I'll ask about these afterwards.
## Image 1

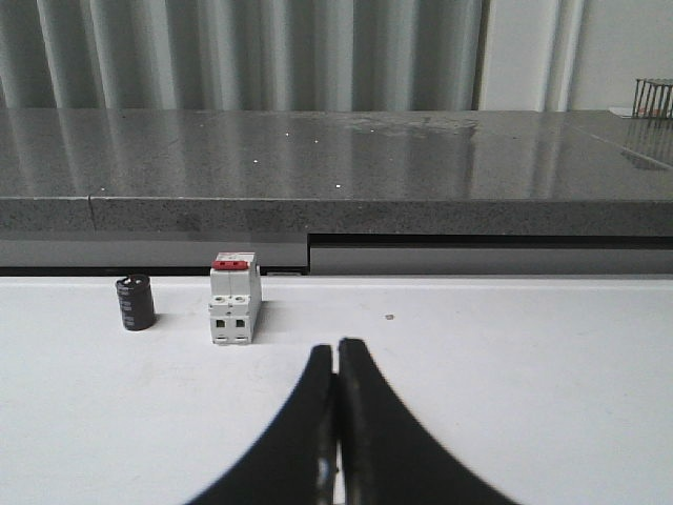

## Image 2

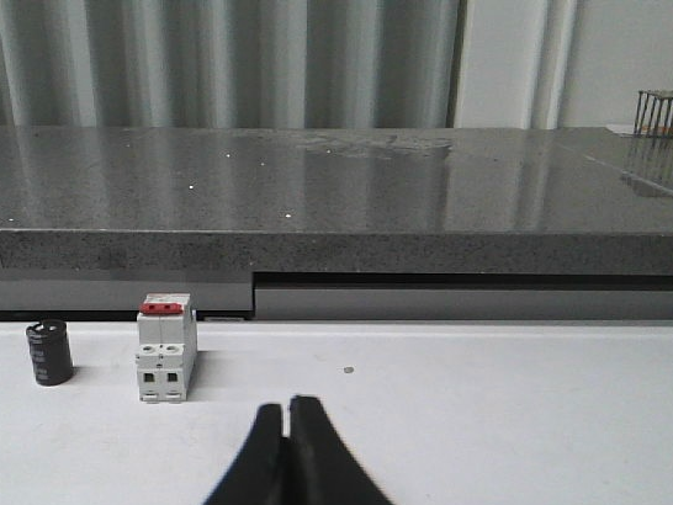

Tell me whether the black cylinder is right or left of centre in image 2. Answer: left
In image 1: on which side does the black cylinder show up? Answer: left
